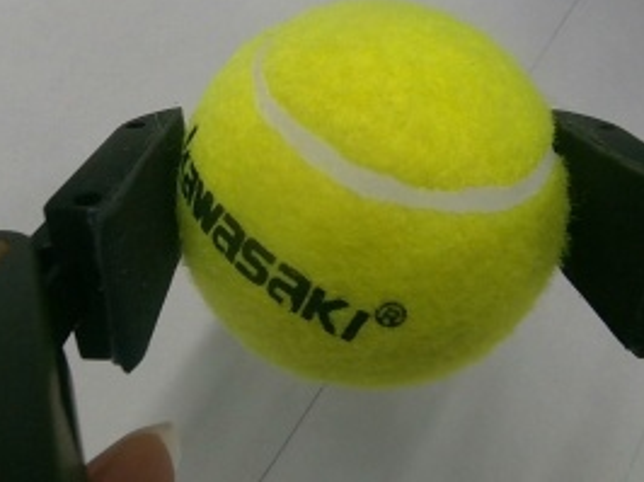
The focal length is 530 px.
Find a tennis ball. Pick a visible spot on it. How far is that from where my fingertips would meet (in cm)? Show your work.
Where the fingertips would meet: at (352, 168), depth ≈ 10.8 cm
Tennis ball: at (374, 197), depth ≈ 7.8 cm
Ahead = object depth - fingertip depth = 7.8 - 10.8 = -3.0 cm
Right of the fingertips ≈ 0.2 cm
Down from the fingertips ≈ 0.5 cm
Total distance = √(ahead² + right² + down²) = √((-3.0)² + 0.2² + 0.5²) = 3.0 cm
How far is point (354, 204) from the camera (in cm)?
7.8
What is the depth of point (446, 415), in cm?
15.9
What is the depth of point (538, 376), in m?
0.168
